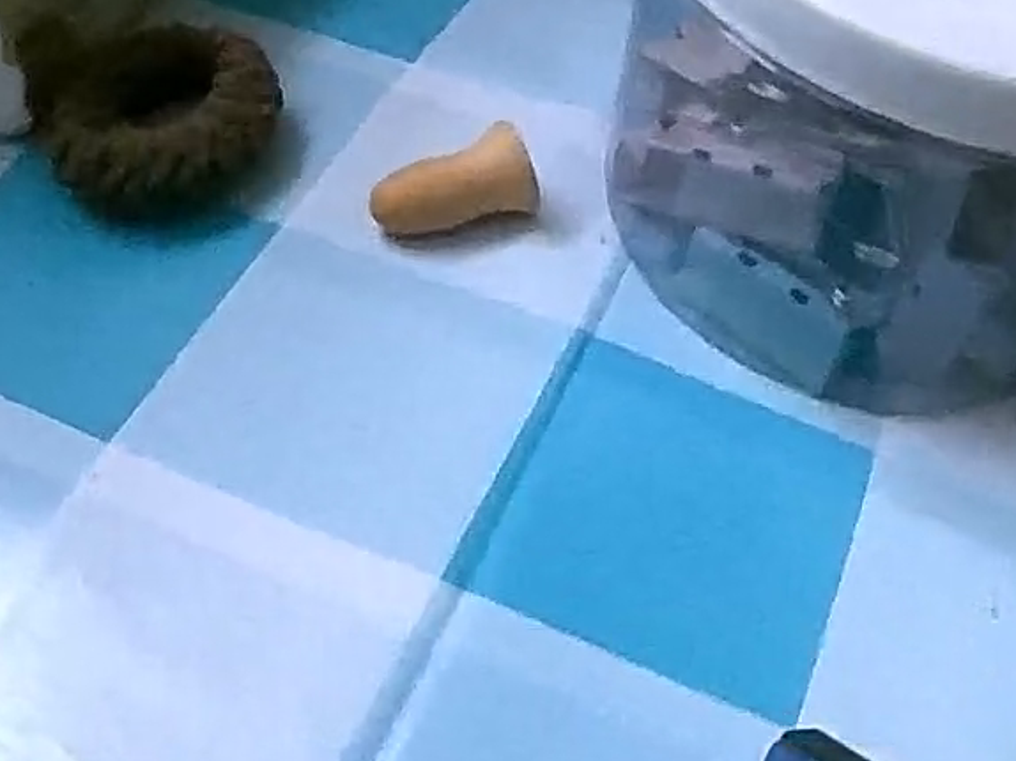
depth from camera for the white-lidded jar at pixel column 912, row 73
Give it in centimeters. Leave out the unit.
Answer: 15.9
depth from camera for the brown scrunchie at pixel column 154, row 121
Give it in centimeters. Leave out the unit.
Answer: 23.9
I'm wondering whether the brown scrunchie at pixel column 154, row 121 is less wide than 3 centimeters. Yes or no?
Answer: no
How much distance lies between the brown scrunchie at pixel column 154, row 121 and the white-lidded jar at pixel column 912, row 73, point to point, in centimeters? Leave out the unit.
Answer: 13.7
